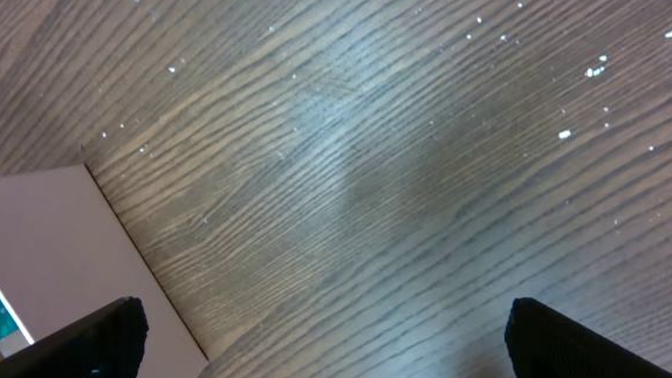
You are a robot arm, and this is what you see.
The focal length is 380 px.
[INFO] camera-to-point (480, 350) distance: 27 centimeters.
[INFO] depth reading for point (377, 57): 24 centimeters.
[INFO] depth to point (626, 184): 23 centimeters.
